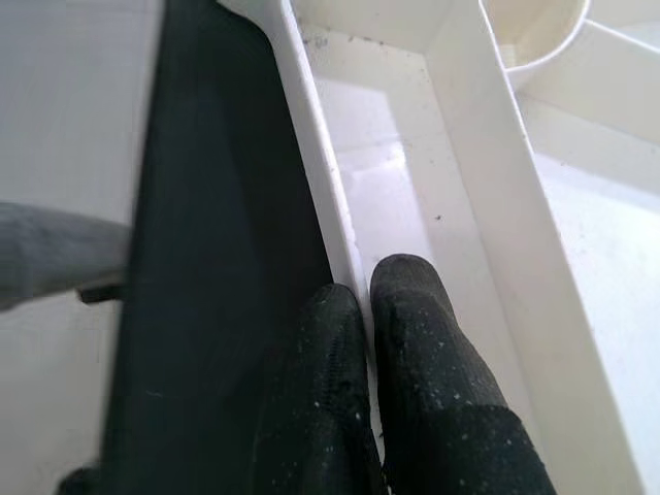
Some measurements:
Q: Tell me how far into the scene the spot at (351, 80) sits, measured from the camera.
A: 0.175 metres
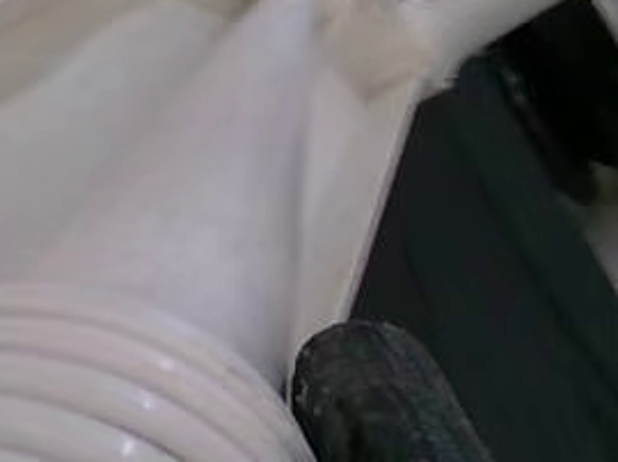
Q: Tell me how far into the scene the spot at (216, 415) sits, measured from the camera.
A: 0.067 metres
